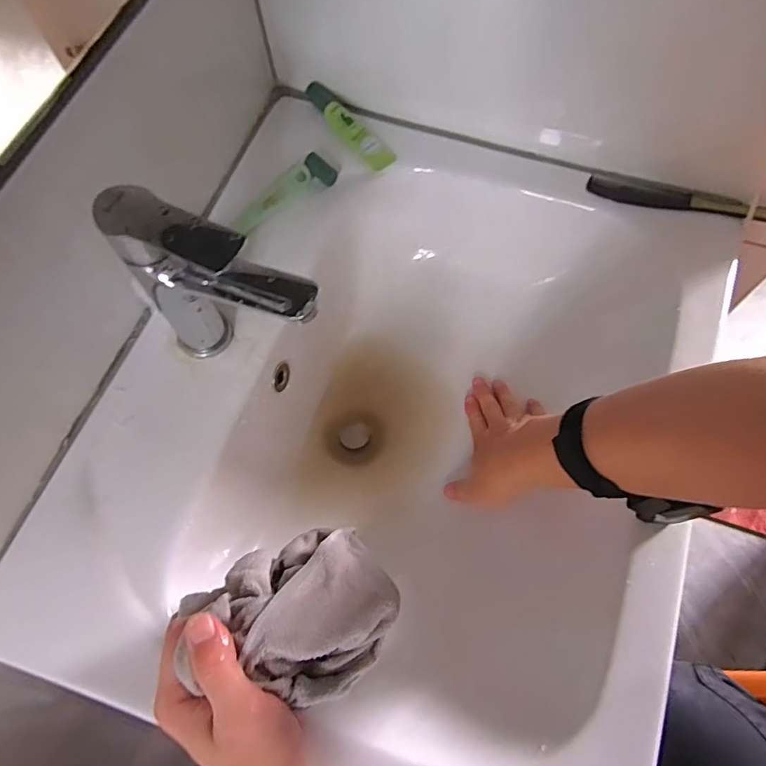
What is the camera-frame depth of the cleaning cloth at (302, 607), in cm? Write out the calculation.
Edges: (245, 673), (381, 564)
True span across the view: about 11.1 cm
Span in pixels = sqrt((381 - 245)^2 + (673 - 564)^2) = 174 px
Focal length: about 490 px
Distance from the camera = focal length * true span / span in pixels = 490 * 11.1 / 174 = 31.3 cm
